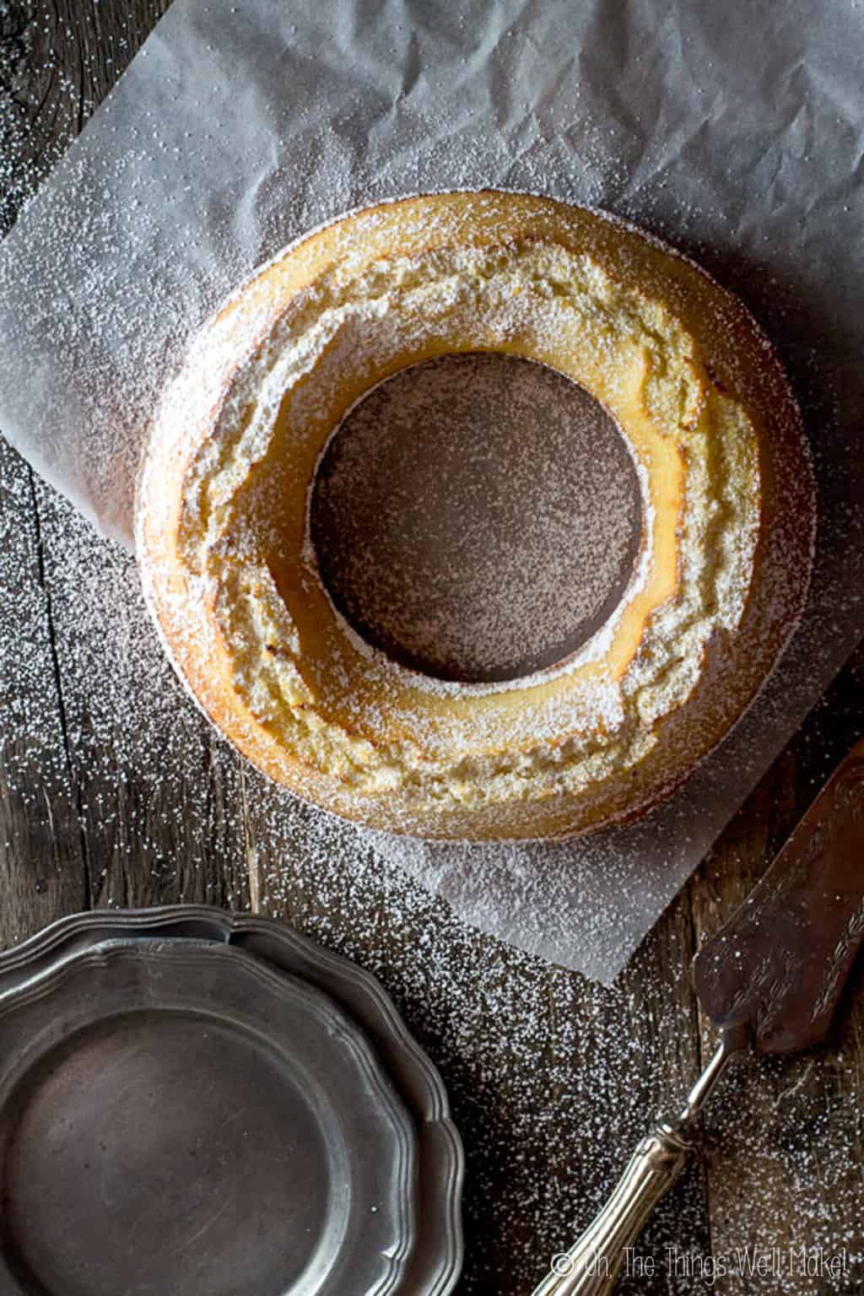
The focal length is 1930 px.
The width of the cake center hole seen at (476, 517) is 12.4 cm.
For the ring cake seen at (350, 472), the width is 24.4 cm.
